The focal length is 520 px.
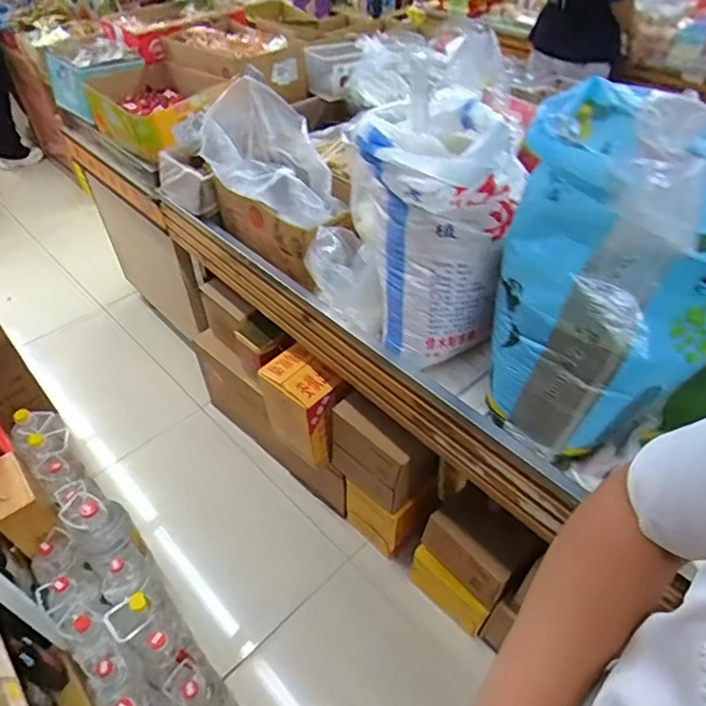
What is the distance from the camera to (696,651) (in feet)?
0.978

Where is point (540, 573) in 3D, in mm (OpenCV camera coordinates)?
(160, 188, 446)

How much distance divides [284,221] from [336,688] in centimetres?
110.8

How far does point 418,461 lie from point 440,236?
75.6 cm

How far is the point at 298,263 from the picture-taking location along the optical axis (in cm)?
119.6

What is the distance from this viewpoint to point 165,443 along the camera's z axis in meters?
2.226

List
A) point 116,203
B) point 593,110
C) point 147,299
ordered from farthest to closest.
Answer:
point 147,299 > point 116,203 > point 593,110

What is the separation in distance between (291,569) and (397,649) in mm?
764

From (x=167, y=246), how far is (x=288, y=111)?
0.771 meters

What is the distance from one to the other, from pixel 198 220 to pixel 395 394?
72.3cm

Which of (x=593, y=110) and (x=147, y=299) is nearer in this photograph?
(x=593, y=110)

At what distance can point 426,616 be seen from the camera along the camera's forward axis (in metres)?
1.453

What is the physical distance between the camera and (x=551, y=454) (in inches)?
35.48

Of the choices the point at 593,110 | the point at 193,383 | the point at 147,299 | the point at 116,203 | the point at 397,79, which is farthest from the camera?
the point at 147,299

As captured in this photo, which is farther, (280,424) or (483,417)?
(280,424)

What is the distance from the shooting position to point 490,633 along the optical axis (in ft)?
4.508

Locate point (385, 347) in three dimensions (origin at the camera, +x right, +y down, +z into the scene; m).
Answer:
(0.065, -0.012, 1.047)

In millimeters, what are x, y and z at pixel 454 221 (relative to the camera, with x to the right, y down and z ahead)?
(171, -220, 878)

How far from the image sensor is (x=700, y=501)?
37.0cm

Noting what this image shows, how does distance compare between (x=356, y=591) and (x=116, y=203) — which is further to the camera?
(x=116, y=203)

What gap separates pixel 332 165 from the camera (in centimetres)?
134.1

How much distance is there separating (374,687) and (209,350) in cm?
105.8

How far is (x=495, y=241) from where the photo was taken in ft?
2.933
